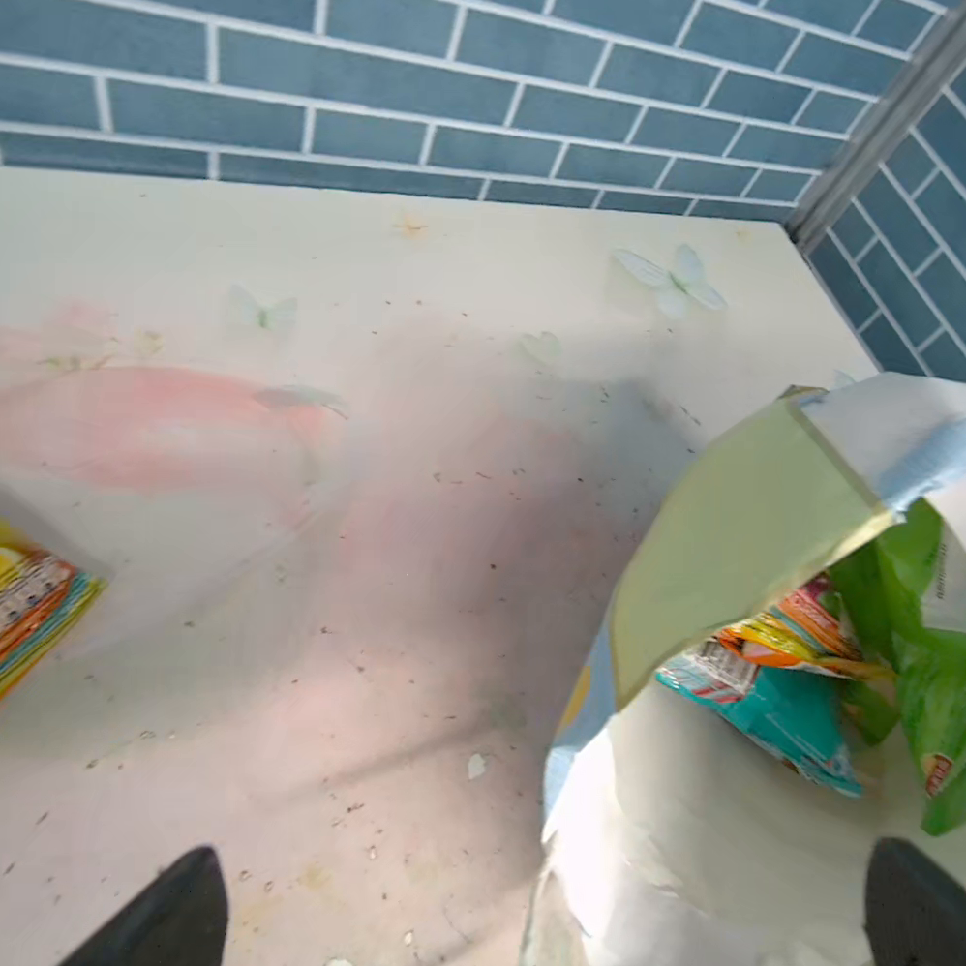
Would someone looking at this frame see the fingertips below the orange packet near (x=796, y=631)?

Yes.

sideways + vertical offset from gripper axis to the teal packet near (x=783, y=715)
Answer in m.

0.136m to the right, 0.175m down.

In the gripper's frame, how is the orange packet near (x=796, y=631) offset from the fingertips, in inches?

5.4in to the right, 4.9in down, 8.3in forward.

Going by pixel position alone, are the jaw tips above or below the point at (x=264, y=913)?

Above.

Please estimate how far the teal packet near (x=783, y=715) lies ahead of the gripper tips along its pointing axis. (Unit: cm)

About 20.7cm.

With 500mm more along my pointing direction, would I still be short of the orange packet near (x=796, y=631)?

No.

